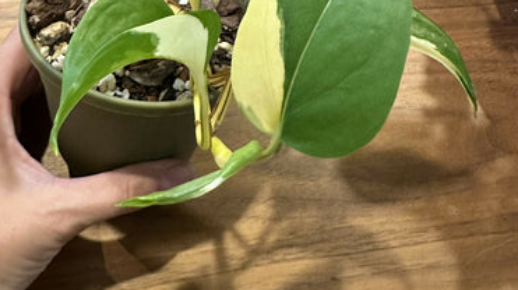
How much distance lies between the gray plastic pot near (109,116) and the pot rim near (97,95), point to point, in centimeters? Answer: 1.6
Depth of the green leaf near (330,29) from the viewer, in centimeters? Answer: 41.5
